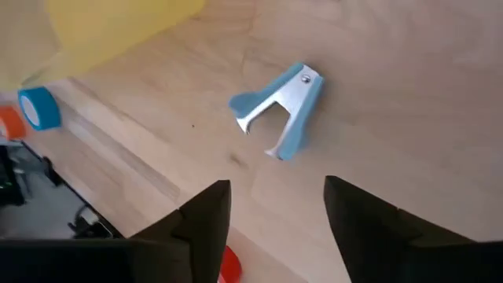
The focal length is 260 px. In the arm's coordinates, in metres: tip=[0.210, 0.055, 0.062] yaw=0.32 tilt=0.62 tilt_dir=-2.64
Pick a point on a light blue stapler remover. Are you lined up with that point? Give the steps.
Light blue stapler remover: at (292, 91)
Spot straight below the gripper: (328, 137)
Error right in the image ≈ -0.022 m
Error up in the image ≈ 0.026 m
Image right, in the arm's axes = (cos(yaw), sin(yaw)) = (cos(0.32), sin(0.32)) = (0.949, 0.315)
Image up, in the arm's axes = (-sin(yaw), cos(yaw)) = (-0.315, 0.949)
Move = error right · image right + error up · image up = -0.022 · (0.949, 0.315) + 0.026 · (-0.315, 0.949) = (-0.029, 0.018) m
Target = tip + move = (0.210, 0.055) + (-0.029, 0.018) = (0.181, 0.073) m
Length of the move = √((-0.029)² + 0.018²) = 0.034 m
Lined up (within 0.02 m)? 0.034 ≥ 0.02, so no
